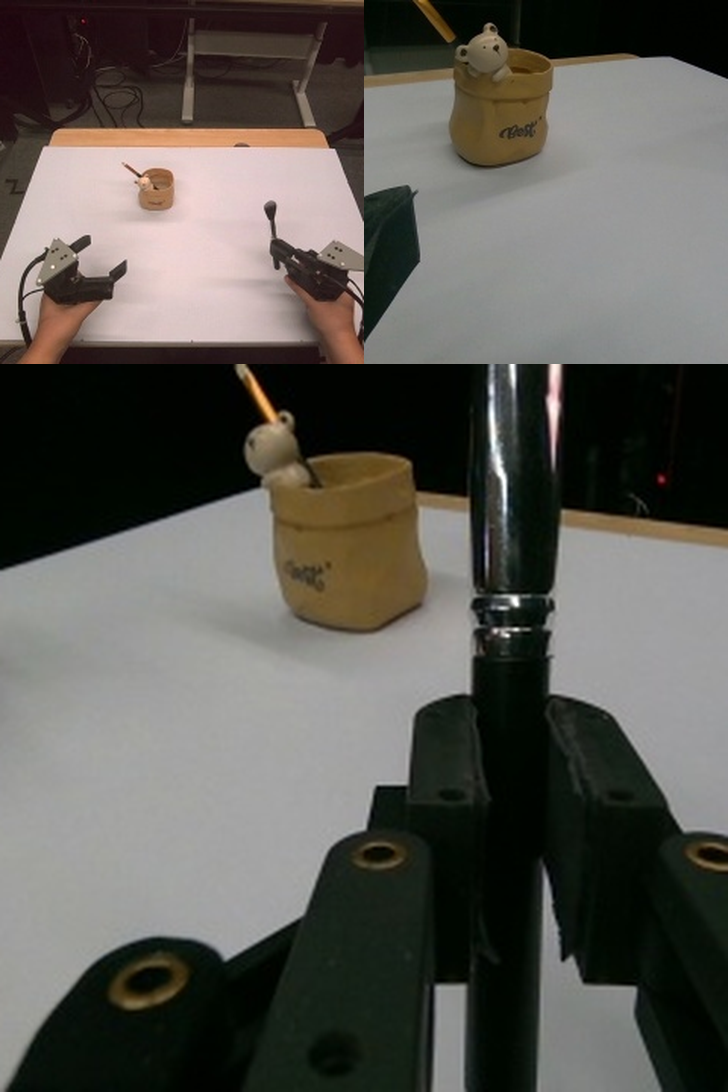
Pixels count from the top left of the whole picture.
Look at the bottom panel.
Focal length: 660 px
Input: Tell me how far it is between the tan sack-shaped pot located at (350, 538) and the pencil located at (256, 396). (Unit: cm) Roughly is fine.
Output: 10 cm
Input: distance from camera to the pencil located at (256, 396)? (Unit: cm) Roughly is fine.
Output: 36 cm
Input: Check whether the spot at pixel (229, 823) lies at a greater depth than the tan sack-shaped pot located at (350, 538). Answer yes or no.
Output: no
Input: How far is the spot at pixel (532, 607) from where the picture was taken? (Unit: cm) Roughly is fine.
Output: 8 cm
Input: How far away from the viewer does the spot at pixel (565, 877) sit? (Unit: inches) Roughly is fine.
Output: 3 in
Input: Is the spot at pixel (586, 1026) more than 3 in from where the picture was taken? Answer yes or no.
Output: yes
